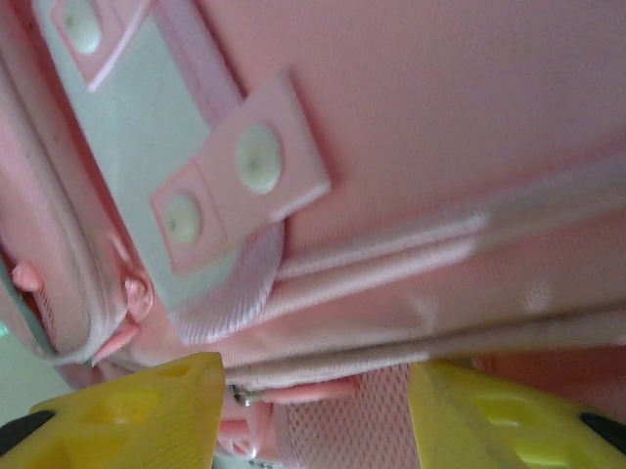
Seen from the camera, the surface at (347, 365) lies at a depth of 10 centimetres.
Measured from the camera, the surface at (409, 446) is 10 centimetres away.
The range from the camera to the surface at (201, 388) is 8 centimetres.
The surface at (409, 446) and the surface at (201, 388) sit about 6 centimetres from each other.
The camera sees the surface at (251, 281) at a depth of 9 centimetres.
